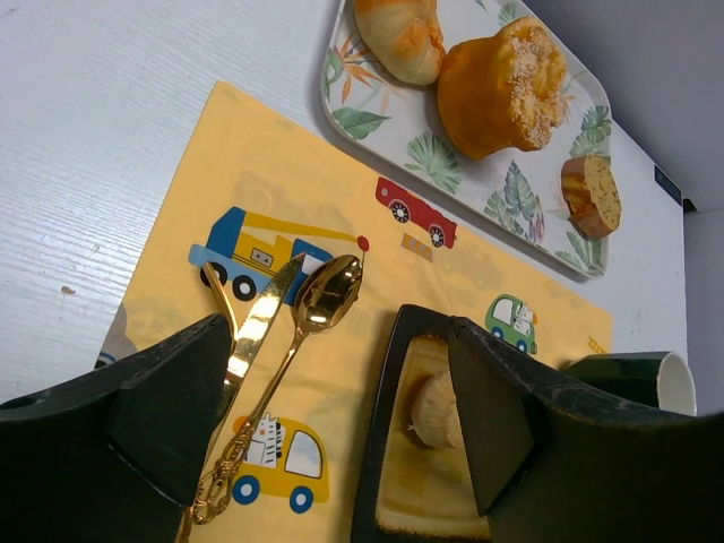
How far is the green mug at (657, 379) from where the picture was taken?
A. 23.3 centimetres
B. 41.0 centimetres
B
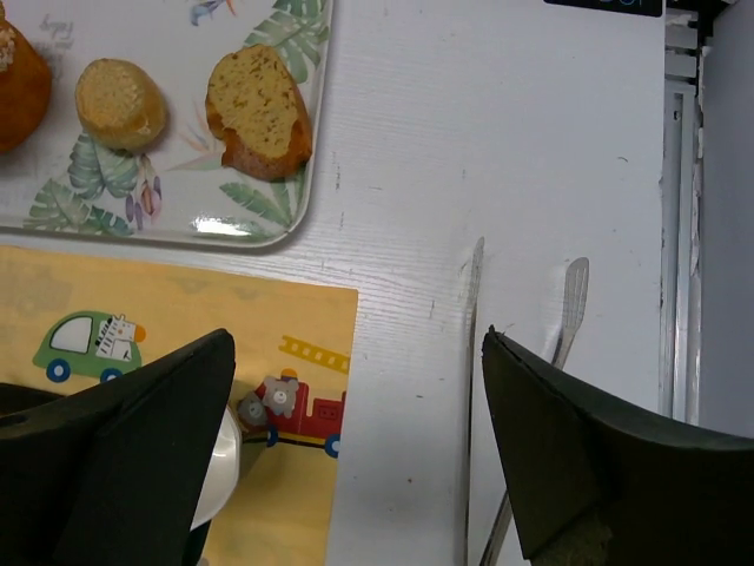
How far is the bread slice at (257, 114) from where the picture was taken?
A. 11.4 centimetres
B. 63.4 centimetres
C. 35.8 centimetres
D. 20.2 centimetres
C
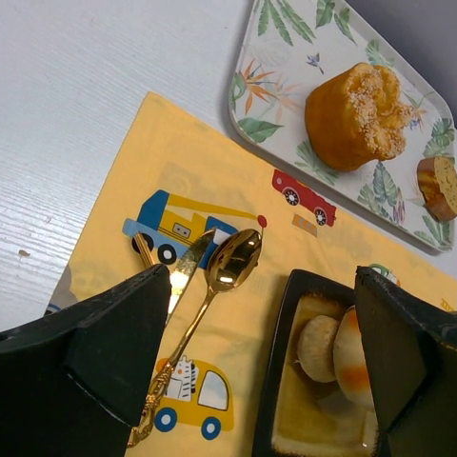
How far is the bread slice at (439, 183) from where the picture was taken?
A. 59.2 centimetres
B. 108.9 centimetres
A
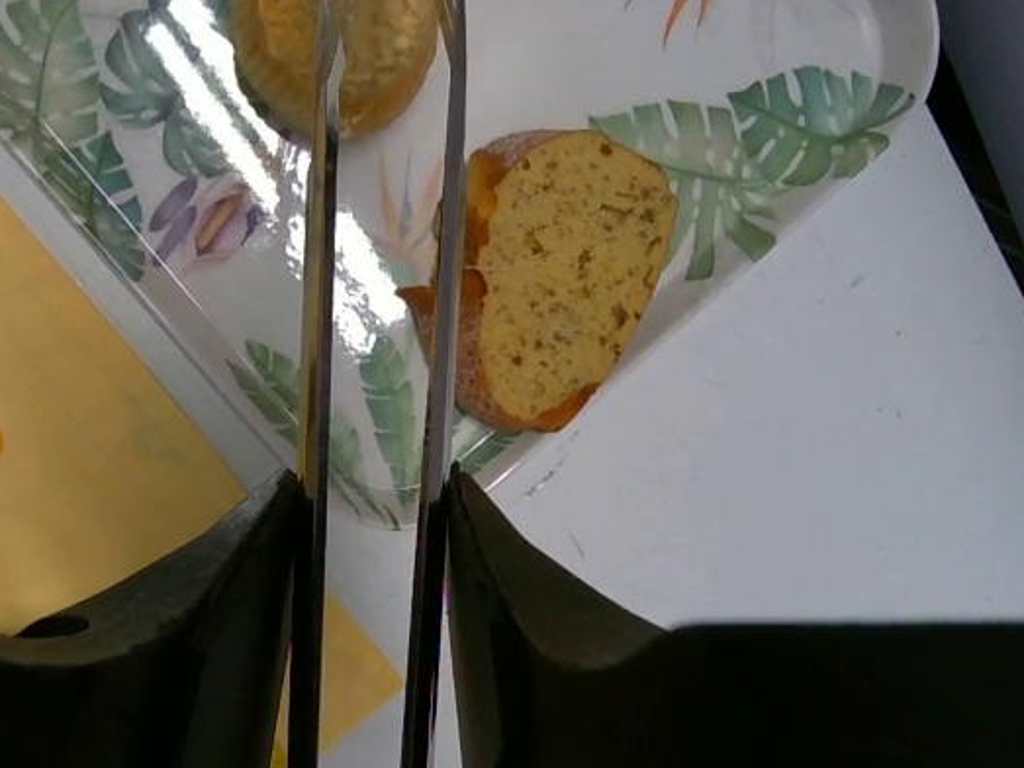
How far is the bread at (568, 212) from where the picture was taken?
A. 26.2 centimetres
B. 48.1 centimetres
A
